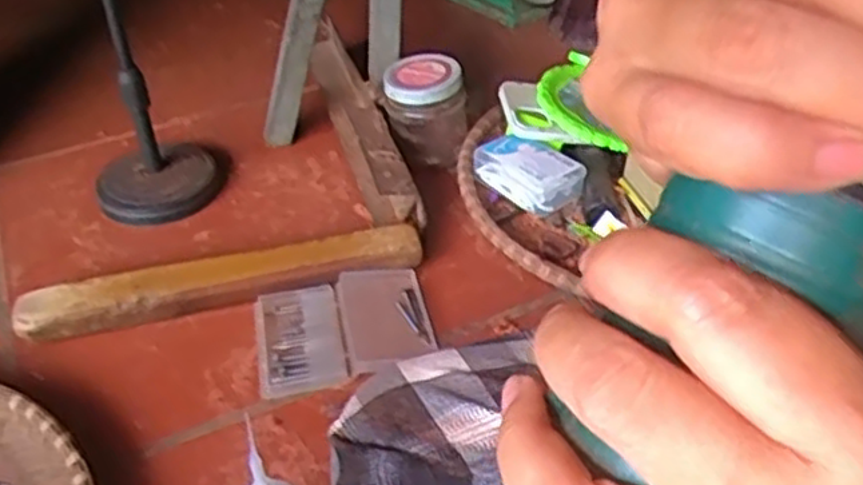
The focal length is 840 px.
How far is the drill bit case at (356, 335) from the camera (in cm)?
61.6
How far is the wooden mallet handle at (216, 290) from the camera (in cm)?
64.6
